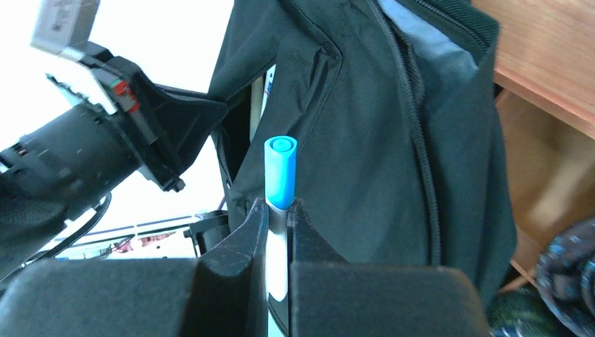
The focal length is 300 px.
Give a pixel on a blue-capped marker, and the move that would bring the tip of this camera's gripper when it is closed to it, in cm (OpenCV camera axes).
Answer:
(280, 166), offset (0.1, -2.0, -3.7)

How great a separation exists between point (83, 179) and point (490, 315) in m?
0.266

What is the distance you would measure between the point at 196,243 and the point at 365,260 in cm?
25.7

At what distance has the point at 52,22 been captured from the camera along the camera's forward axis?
0.146m

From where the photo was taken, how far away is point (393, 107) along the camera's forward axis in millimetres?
180

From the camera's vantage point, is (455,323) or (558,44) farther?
(558,44)

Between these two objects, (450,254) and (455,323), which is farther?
(450,254)

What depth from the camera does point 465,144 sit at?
0.131 meters

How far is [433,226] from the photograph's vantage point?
5.50 inches

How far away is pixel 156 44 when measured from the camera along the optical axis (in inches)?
20.45

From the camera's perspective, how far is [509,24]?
0.728ft

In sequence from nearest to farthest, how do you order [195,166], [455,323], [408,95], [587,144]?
1. [455,323]
2. [408,95]
3. [587,144]
4. [195,166]

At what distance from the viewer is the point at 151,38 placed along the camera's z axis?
509 millimetres

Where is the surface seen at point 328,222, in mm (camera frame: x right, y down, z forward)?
(29, 47, 258)

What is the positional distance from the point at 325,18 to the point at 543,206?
0.666ft

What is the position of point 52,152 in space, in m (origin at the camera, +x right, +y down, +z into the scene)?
(-0.142, -0.009, 0.175)

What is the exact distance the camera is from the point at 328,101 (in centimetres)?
23.2

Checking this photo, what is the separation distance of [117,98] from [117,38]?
399 millimetres
